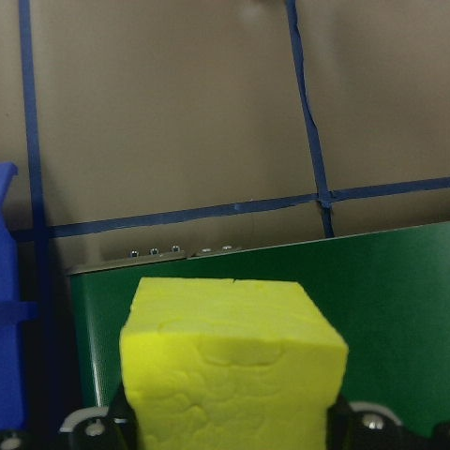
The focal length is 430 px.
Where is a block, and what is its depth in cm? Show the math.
Pixel: (234, 363)
Opposite edges: (122, 363), (345, 363)
Apparent size = 345 − 122 = 223 px
Real size ≈ 6.5 cm
Depth = focal length × real size / apparent size = 430 × 6.5 / 223 = 12.5 cm
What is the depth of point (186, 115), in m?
0.382
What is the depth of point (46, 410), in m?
0.333
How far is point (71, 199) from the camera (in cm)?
36.3
